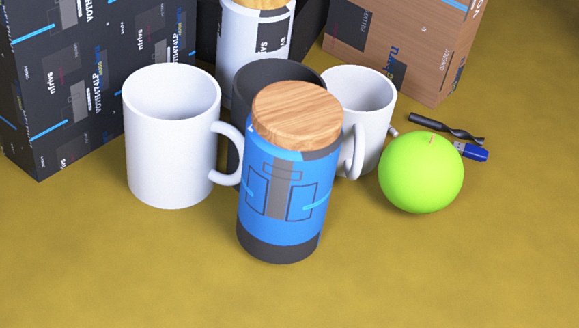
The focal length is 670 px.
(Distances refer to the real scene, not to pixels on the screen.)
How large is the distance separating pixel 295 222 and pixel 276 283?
6.2cm

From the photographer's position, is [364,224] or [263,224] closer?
[263,224]

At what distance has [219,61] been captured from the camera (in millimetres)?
678

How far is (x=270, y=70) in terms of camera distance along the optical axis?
613 millimetres

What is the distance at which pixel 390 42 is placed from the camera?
744 mm

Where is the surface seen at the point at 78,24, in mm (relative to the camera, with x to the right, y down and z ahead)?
(-171, -113, 545)

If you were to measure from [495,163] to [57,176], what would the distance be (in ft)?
1.426

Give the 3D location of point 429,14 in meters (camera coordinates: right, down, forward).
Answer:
(0.145, -0.154, 0.696)

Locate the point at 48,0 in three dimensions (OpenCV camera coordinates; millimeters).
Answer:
(-182, -124, 509)

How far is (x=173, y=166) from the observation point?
565 mm

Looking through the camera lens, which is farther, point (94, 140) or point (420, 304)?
point (94, 140)

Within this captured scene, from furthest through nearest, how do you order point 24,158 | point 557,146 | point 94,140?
point 557,146, point 94,140, point 24,158

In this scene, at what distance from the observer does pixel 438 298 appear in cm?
56.5

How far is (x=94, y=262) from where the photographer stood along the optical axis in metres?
0.550

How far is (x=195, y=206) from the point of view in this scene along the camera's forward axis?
0.607 meters

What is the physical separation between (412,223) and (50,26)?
355 millimetres

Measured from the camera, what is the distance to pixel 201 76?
58.9 cm

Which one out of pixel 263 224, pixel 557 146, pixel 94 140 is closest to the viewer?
pixel 263 224

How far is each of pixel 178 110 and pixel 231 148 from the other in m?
0.063

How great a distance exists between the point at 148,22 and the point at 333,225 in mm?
249

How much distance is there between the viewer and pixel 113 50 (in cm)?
59.3

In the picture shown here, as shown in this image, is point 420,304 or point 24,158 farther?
point 24,158

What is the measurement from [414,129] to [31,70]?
15.45 inches
